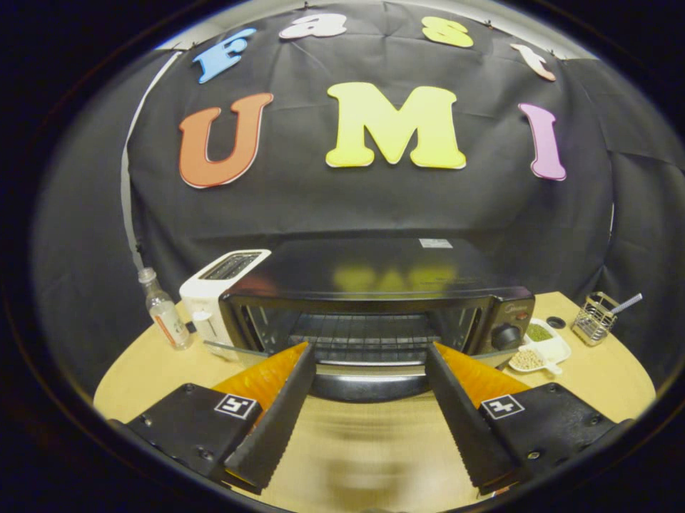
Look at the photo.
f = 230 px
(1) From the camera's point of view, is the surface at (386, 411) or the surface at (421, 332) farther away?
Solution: Of the surface at (421, 332) and the surface at (386, 411), the one farther from the camera is the surface at (421, 332).
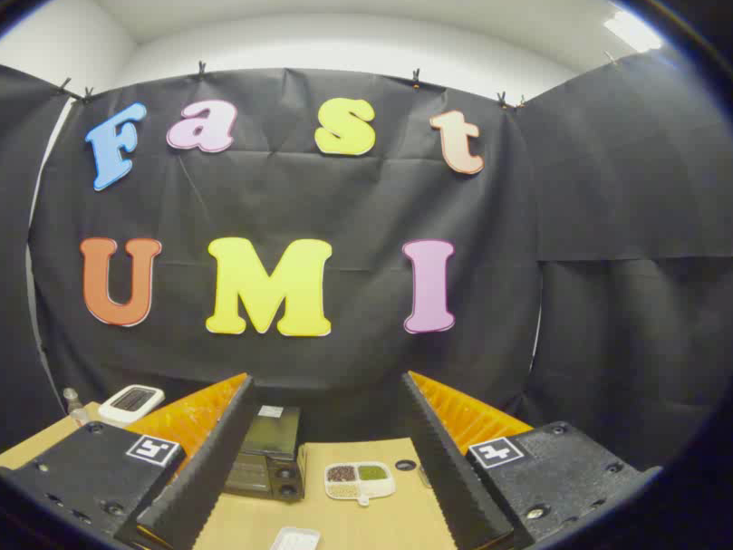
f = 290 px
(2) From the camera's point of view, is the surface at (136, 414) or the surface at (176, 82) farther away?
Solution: Of the surface at (176, 82) and the surface at (136, 414), the one farther from the camera is the surface at (176, 82).
